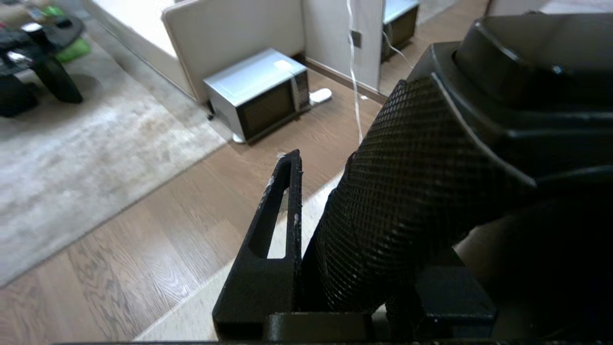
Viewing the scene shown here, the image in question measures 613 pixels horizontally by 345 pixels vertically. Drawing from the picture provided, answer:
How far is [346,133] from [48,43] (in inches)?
76.45

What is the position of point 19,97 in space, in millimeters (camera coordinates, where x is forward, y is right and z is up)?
(2181, -2025, 562)

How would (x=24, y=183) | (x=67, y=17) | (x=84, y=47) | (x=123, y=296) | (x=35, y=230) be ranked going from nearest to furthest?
(x=123, y=296), (x=35, y=230), (x=24, y=183), (x=67, y=17), (x=84, y=47)

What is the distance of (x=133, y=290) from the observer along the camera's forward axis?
1.307 metres

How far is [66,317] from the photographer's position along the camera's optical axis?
126.0 centimetres

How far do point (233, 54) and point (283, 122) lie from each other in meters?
0.485

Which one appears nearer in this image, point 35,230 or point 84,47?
point 35,230

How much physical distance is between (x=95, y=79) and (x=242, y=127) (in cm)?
166.0

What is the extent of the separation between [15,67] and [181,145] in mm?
1034

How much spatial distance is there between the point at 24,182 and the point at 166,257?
114.7cm

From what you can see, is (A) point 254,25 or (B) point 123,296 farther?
(A) point 254,25

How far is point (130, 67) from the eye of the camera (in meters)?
2.592

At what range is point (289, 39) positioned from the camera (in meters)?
2.019

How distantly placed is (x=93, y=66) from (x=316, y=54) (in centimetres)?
199.1

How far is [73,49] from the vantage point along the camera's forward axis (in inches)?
106.60

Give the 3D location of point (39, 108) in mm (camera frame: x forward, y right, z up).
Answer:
(2301, -1987, 511)

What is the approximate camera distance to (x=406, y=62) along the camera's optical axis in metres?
2.193

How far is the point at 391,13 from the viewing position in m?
2.071

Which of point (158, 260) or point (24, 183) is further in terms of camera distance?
point (24, 183)

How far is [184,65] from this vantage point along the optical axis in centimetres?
165.7

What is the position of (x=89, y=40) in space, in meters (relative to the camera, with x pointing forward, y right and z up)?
(3.010, -2.117, 1.331)

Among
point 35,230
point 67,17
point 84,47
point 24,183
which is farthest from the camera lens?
point 84,47

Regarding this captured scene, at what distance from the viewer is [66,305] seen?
1294 mm
